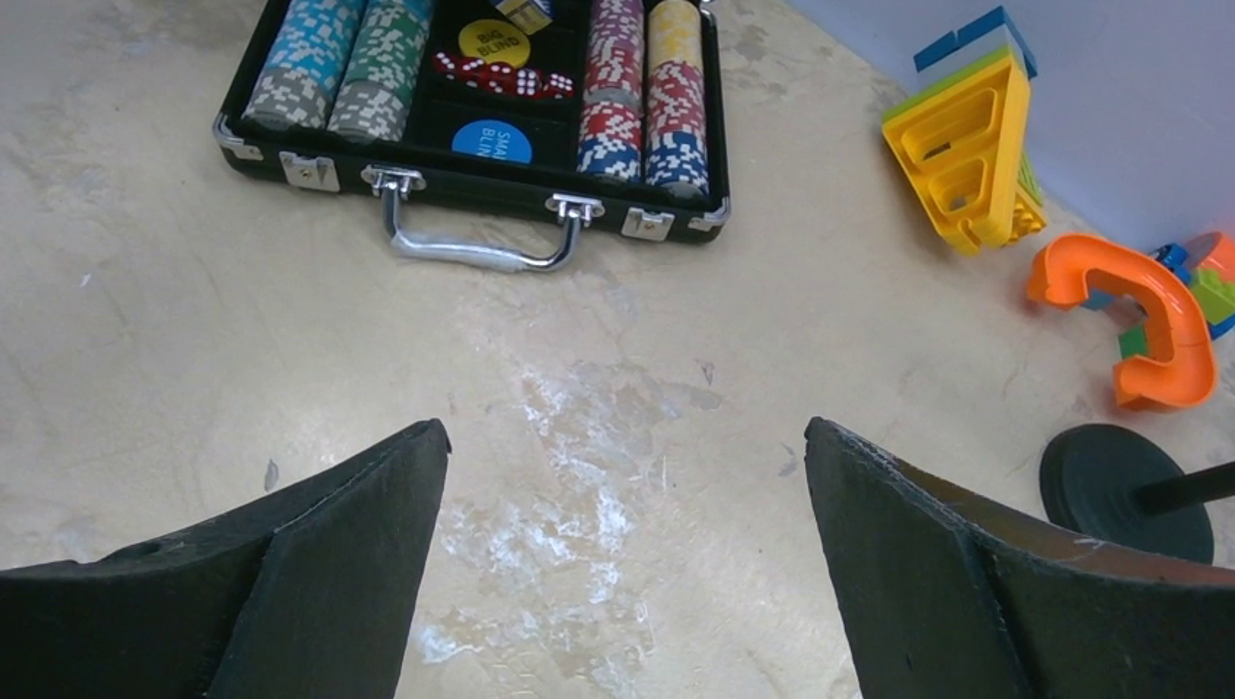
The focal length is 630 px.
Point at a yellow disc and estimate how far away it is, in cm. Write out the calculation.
Pixel: (495, 42)
Edges: (461, 34), (531, 49)
Apparent size = √((531 - 461)² + (49 - 34)²) = 72 px
Physical size ≈ 5.0 cm
Distance from the camera = focal length · physical size / apparent size = 630 · 5.0 / 72 = 43.8 cm
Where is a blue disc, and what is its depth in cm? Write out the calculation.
Pixel: (491, 139)
Edges: (455, 132), (530, 146)
Apparent size = √((530 - 455)² + (146 - 132)²) = 76 px
Physical size ≈ 4.8 cm
Distance from the camera = focal length · physical size / apparent size = 630 · 4.8 / 76 = 39.8 cm
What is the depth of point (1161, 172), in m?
0.493
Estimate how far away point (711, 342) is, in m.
0.390
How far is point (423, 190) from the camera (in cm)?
36.5
